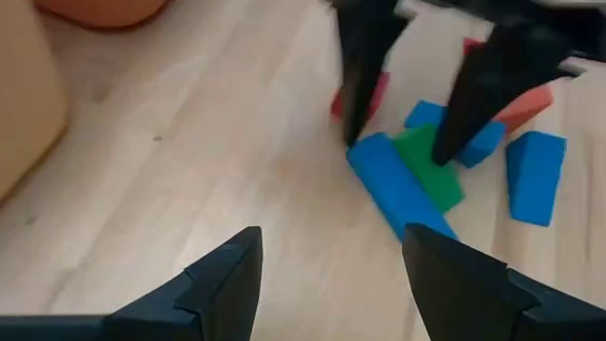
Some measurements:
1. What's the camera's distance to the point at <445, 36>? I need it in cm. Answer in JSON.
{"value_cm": 31.9}
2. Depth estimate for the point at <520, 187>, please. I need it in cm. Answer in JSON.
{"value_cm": 25.0}
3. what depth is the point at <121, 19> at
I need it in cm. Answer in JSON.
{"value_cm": 25.1}
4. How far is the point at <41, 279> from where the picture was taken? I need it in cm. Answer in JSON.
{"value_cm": 18.3}
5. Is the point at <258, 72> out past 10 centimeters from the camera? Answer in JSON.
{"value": true}
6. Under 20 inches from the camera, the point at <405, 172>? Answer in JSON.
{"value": true}
